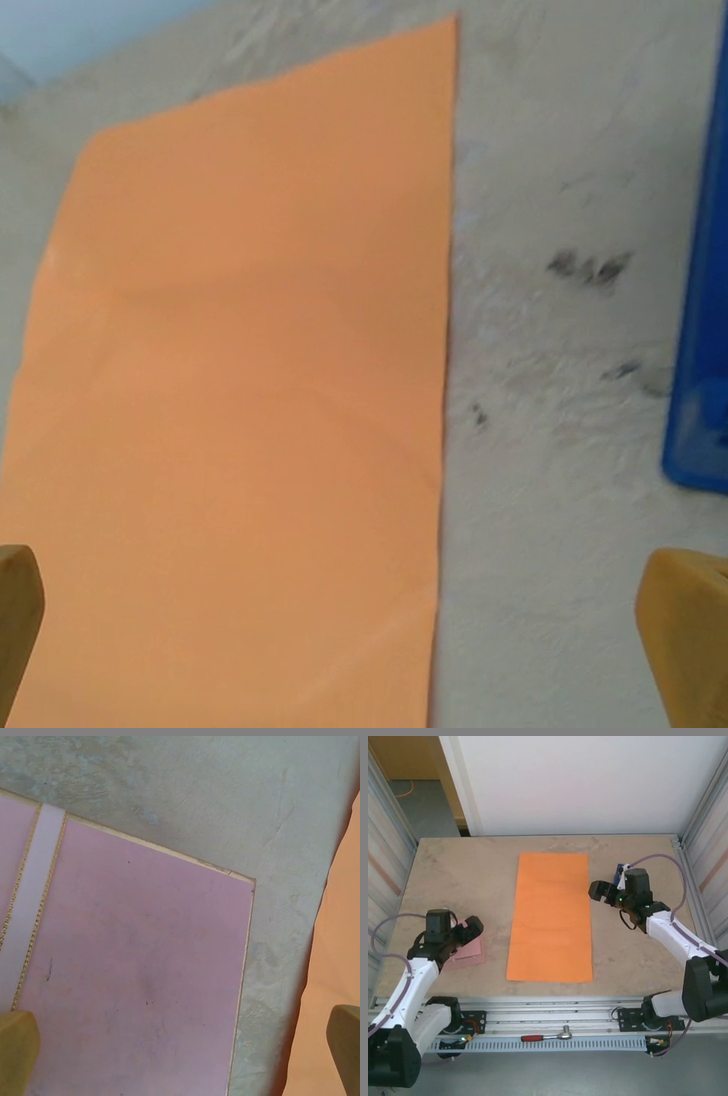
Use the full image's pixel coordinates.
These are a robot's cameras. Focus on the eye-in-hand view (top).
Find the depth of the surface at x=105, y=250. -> approx. 38.8 cm
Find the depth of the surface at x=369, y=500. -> approx. 25.2 cm
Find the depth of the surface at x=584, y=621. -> approx. 20.5 cm
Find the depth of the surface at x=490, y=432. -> approx. 24.0 cm
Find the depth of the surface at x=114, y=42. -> approx. 52.1 cm
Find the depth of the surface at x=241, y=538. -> approx. 27.2 cm
